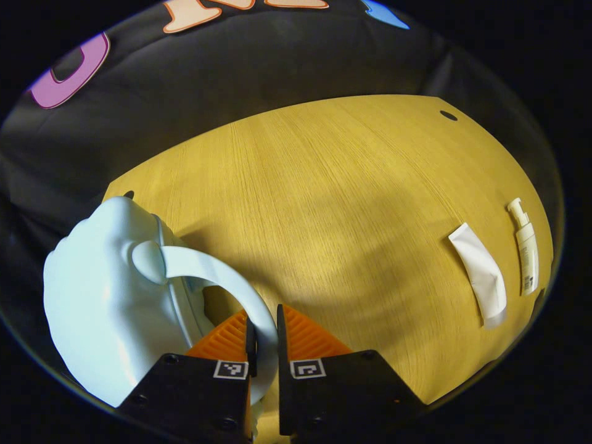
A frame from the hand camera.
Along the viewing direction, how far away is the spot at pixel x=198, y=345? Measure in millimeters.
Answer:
78
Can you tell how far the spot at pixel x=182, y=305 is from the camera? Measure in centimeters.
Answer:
11.3
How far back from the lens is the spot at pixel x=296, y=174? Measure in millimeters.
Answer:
289
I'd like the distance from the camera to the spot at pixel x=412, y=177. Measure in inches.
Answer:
10.2
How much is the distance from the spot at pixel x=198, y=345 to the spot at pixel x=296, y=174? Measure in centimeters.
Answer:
26.8
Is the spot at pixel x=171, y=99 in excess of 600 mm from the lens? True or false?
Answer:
false
